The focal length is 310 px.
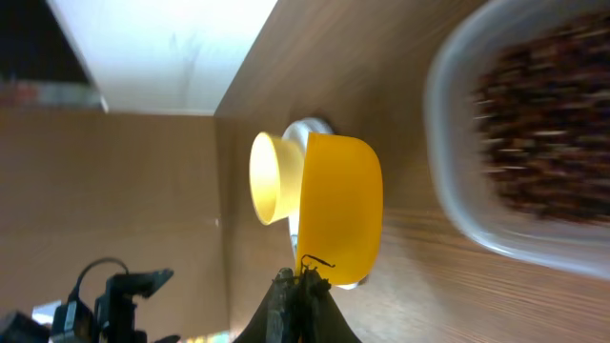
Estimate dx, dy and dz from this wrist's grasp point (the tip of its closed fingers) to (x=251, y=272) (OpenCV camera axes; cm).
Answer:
(-13.3, 22.9, 71.1)

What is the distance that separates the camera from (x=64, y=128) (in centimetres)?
100.3

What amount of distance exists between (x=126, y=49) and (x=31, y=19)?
25.2cm

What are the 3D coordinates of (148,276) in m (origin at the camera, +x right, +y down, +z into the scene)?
(-0.222, 0.153, 0.443)

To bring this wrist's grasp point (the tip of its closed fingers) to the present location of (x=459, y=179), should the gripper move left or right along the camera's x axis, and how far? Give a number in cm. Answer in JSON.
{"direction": "right", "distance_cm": 8.4}

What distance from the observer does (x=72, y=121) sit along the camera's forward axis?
3.326ft

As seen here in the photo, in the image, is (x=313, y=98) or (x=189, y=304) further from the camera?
(x=189, y=304)

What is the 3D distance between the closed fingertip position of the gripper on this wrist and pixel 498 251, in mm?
101

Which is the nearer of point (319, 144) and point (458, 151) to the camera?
point (319, 144)

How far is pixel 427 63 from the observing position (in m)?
0.265

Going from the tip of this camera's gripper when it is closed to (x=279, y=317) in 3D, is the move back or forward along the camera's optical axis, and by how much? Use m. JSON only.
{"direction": "back", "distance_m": 0.031}

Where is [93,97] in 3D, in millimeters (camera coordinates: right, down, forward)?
(-713, -251, 1048)

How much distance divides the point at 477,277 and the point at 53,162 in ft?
3.934

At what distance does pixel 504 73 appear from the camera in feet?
0.513

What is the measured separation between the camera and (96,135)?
1034 millimetres

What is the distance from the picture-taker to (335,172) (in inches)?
4.76

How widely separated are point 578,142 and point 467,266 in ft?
0.434

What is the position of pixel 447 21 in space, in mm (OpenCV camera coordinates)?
(116, -119, 245)

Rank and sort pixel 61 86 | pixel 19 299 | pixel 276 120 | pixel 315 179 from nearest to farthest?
pixel 315 179 < pixel 276 120 < pixel 19 299 < pixel 61 86

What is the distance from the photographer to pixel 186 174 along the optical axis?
1130 mm

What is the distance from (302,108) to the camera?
19.28 inches

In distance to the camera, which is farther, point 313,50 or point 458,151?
point 313,50

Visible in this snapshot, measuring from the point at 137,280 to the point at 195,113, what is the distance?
2.739 feet

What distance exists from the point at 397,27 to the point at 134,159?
3.379 feet

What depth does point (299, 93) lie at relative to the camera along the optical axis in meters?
0.499

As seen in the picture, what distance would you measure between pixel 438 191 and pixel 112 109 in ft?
3.690

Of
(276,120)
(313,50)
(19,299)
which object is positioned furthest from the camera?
(19,299)
